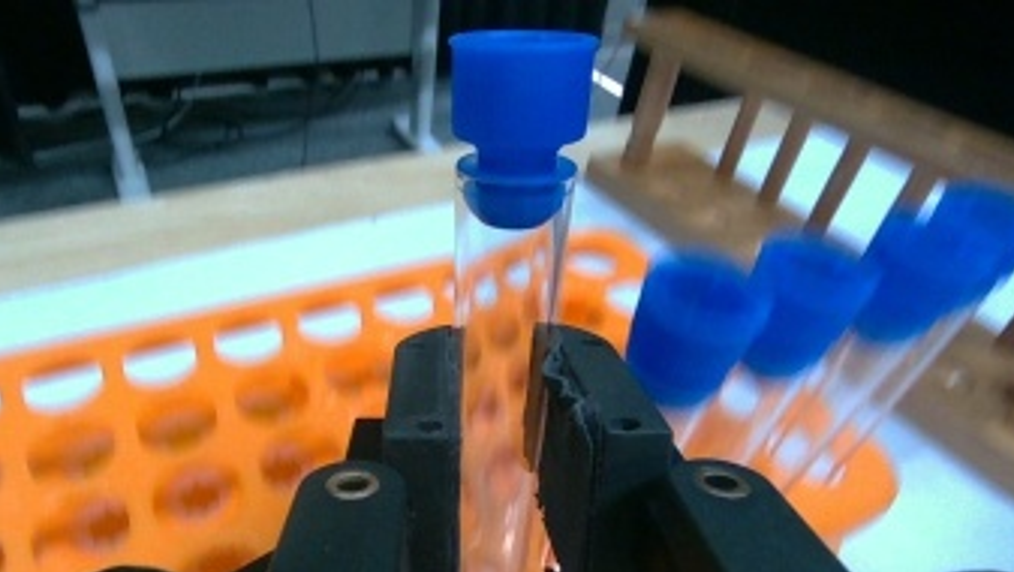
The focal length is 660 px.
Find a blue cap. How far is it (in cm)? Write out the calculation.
Pixel: (699, 317)
Edge pixels: (641, 295), (735, 361)
Apparent span = √((735 - 641)² + (361 - 295)²) = 115 px
Actual span ≈ 1.5 cm
Depth = focal length · actual span / apparent span = 660 · 1.5 / 115 = 8.6 cm
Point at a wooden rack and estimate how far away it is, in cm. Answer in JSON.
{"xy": [991, 398], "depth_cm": 23.0}
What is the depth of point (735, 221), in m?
0.312
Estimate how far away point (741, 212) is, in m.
0.319
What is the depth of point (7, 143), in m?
1.326
